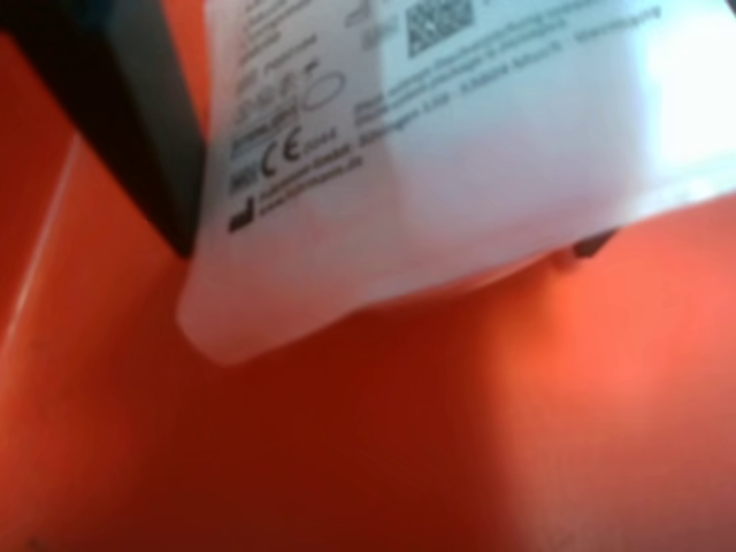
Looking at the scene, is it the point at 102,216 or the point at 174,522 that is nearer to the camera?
the point at 174,522

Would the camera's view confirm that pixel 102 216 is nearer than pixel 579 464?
No

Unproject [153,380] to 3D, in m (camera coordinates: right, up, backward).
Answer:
(-0.030, -0.016, -0.099)

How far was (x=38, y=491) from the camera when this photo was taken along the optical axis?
92 millimetres

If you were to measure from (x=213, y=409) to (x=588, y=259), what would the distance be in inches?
2.32

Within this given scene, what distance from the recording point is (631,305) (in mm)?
101

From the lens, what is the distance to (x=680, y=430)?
0.296ft

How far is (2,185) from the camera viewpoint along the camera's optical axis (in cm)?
10.7

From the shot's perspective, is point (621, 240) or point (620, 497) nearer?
point (620, 497)

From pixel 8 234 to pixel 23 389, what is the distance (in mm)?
24

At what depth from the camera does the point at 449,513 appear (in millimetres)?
86

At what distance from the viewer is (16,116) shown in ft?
0.368

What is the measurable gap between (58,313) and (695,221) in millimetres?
98

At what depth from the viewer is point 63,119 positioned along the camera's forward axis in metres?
0.125

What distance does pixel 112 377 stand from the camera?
0.100 meters

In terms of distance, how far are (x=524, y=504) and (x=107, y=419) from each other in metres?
0.056

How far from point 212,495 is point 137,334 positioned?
0.028 m

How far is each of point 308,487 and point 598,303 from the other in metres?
0.048

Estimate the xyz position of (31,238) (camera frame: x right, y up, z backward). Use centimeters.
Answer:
(-5.3, 0.5, -11.2)

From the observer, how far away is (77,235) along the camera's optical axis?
0.377ft

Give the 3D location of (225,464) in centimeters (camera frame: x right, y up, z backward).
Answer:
(-1.9, -2.5, -9.2)
